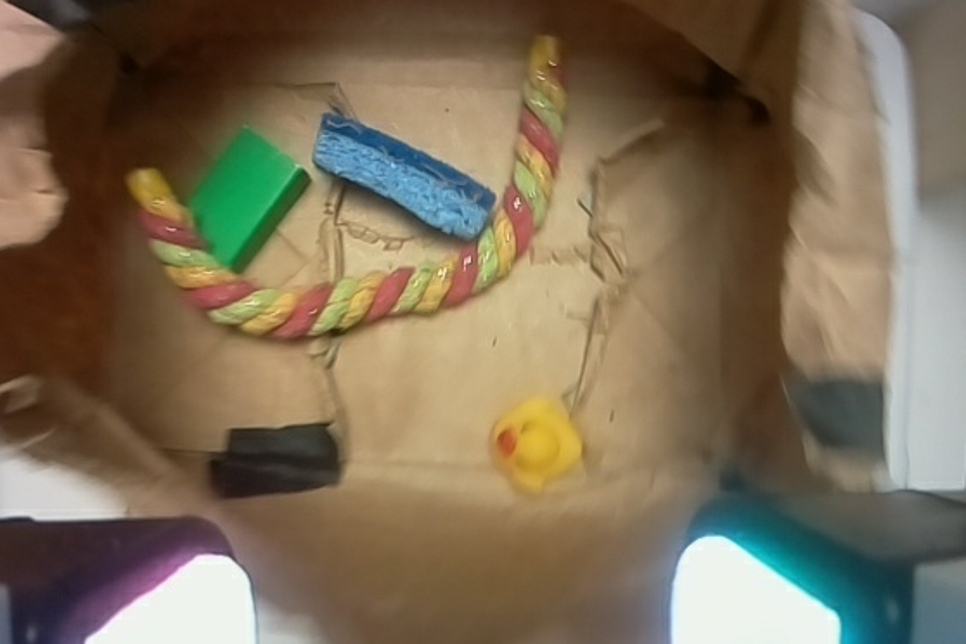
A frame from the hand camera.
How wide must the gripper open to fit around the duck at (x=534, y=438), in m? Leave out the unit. 0.033
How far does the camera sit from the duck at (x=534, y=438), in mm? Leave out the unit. 209
